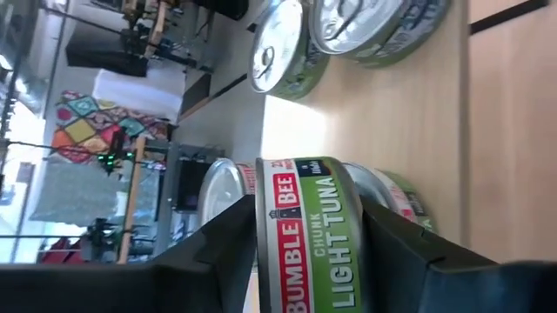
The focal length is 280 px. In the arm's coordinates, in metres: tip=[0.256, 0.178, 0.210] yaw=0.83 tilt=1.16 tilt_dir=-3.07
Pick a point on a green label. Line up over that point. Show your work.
Green label: at (310, 235)
Going straight down, the gripper lands at: (537, 230)
Error right in the picture ≈ 0.024 m (measured parallel to the ground, though from here the point appears left of the landing spot)
Error up in the picture ≈ -0.012 m
Picture right, in the arm's axes = (cos(yaw), sin(yaw)) = (cos(0.83), sin(0.83)) = (0.675, 0.738)
Picture up, in the arm's axes = (-sin(yaw), cos(yaw)) = (-0.738, 0.675)
Move = error right × picture right + error up × picture up = 0.024 × (0.675, 0.738) + (-0.012) × (-0.738, 0.675) = (0.025, 0.010) m
New position = tip + move = (0.256, 0.178) + (0.025, 0.010) = (0.281, 0.188) m
Length of the move = √(0.025² + 0.010²) = 0.027 m
Lined up to begin with (within 0.02 m)? 0.027 ≥ 0.02, so no
